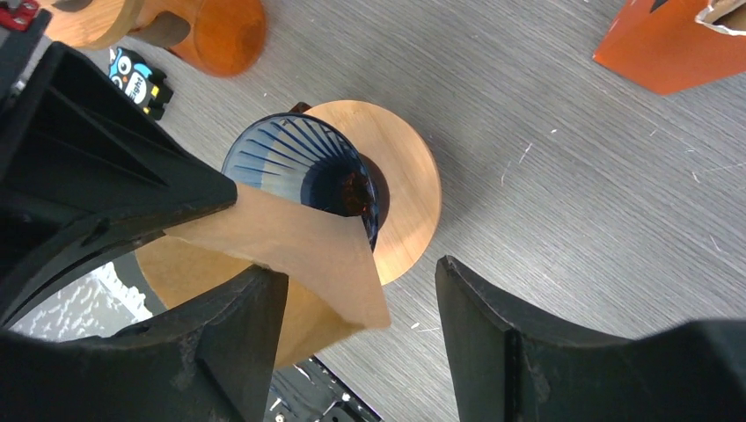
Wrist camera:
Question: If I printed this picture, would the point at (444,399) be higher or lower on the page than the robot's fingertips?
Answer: lower

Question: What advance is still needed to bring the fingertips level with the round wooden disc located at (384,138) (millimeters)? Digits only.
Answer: 98

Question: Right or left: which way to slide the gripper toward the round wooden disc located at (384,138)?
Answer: right

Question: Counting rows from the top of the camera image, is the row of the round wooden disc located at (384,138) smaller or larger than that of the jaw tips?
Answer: smaller

